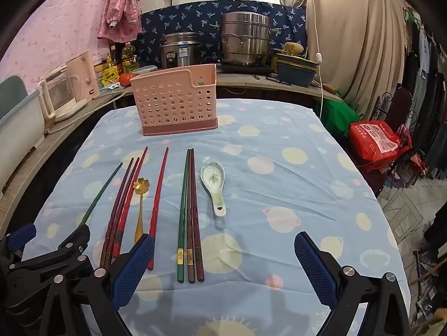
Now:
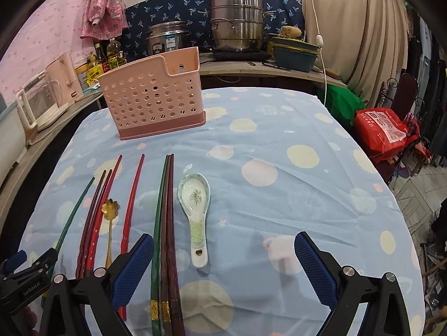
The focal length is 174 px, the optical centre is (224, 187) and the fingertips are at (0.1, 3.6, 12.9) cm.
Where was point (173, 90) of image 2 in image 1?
[195, 98]
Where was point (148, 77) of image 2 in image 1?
[175, 85]
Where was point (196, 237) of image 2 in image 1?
[217, 200]
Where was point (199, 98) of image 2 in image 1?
[214, 107]
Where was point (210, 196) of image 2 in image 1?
[224, 178]
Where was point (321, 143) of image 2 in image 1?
[310, 147]
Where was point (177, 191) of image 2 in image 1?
[199, 173]
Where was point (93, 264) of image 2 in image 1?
[125, 225]
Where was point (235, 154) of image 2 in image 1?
[243, 151]
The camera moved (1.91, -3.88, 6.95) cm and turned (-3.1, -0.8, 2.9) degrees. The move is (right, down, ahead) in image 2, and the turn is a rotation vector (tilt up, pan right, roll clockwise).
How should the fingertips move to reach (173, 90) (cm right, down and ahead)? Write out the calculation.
Match in image 1: (195, 98)
Lens distortion: too large to triangulate
Estimated depth ≈ 25.2 cm
Right of the camera ≈ -8.6 cm
Down from the camera ≈ -16.3 cm
From the fingertips = (right, down, depth) - fingertips = (-8.6, -16.3, 25.2) - (0.1, 3.6, 12.9) = (-8.7, -19.9, 12.3) cm
Is that point where the fingertips would close? no
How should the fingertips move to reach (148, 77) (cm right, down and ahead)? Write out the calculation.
Match in image 1: (175, 85)
Lens distortion: too large to triangulate
Estimated depth ≈ 22.1 cm
Right of the camera ≈ -12.5 cm
Down from the camera ≈ -17.9 cm
From the fingertips = (right, down, depth) - fingertips = (-12.5, -17.9, 22.1) - (0.1, 3.6, 12.9) = (-12.6, -21.5, 9.2) cm
Is that point where the fingertips would close? no
